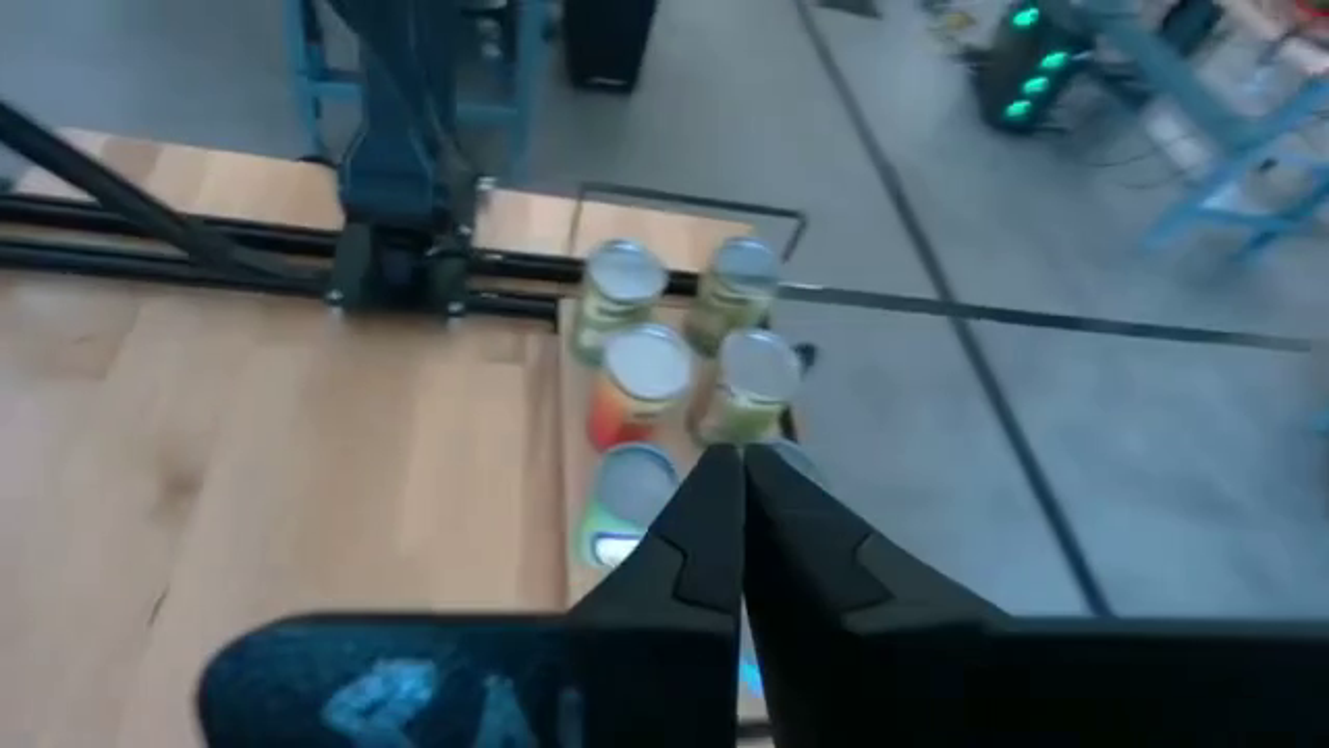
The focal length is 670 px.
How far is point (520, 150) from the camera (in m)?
2.11
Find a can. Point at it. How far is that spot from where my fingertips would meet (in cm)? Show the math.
Where the fingertips would meet: at (728, 483), depth: about 10.9 cm
Can: at (644, 377), depth: about 49.3 cm
Forward = object depth - fingertip depth = 49.3 - 10.9 = 38.4 cm
Right of the fingertips: about -2.4 cm
Down from the fingertips: about -1.3 cm
Total distance = sqrt(forward^2 + right^2 + down^2) = sqrt(38.4^2 + (-2.4)^2 + (-1.3)^2) = 38.5 cm
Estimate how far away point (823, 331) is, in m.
2.10
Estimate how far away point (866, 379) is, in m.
2.01
